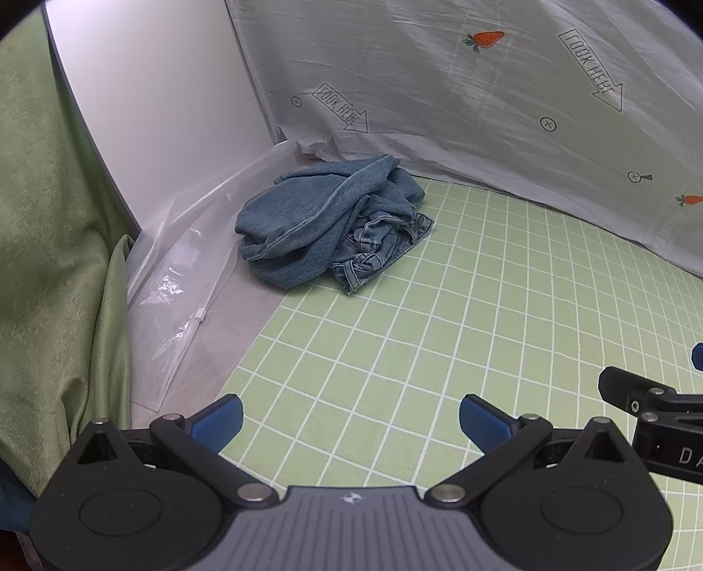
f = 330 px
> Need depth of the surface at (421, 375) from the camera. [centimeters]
roughly 32.3 cm
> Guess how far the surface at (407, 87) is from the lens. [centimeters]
roughly 48.7 cm
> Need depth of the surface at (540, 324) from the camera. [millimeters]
roughly 350 mm
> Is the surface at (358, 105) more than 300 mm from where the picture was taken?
yep
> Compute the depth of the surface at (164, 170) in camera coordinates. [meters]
roughly 0.428 m
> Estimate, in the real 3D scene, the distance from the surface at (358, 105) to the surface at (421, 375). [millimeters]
roughly 543 mm
